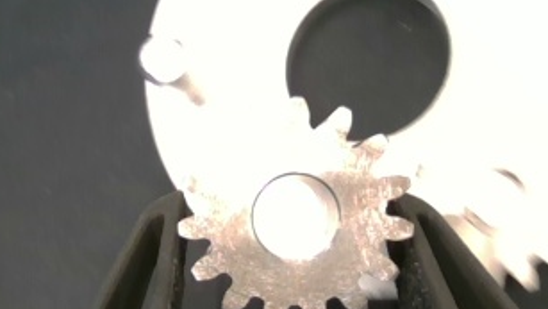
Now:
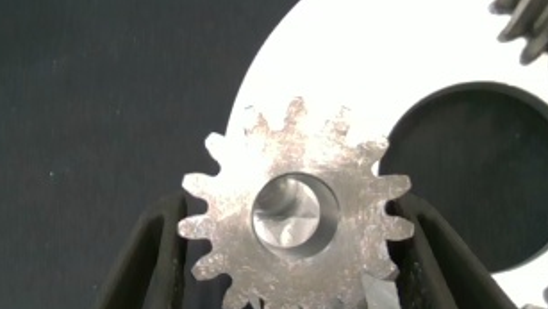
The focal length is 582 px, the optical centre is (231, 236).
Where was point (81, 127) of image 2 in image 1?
[36, 52]
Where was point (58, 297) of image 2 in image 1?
[18, 202]
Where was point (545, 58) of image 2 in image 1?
out of view
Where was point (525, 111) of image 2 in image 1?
[413, 5]
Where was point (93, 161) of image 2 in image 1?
[47, 81]
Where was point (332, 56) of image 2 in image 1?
out of view
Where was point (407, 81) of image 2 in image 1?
out of view
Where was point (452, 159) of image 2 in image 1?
[351, 52]
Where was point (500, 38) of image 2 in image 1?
out of view
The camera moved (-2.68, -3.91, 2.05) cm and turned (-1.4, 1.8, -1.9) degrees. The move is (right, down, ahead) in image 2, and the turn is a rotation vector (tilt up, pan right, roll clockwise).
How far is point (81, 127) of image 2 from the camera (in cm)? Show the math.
Same point in image 1: (36, 52)
Lens distortion: small
Corrected for the turn = (36, 52) rotated by (1.4, -1.8, 1.9) degrees = (20, 27)
Shift in y = 27 - 127 = -100 px
Pixels from centre = 27 - 236 = -209 px
Depth = (focal length * move down - pixels from centre * move ahead) / shift = (582 * (-3.91) - (-209) * 2.05) / (-100) = (-2275.62 - (-428.45)) / (-100) = -1847.17 / (-100) = 18.5 cm
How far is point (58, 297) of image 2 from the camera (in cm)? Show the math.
Same point in image 1: (18, 202)
Lens distortion: small
Corrected for the turn = (18, 202) rotated by (1.4, -1.8, 1.9) degrees = (-2, 180)
Shift in y = 180 - 297 = -117 px
Pixels from centre = 180 - 236 = -56 px
Depth = (focal length * move down - pixels from centre * move ahead) / shift = (582 * (-3.91) - (-56) * 2.05) / (-117) = (-2275.62 - (-114.8)) / (-117) = -2160.82 / (-117) = 18.5 cm
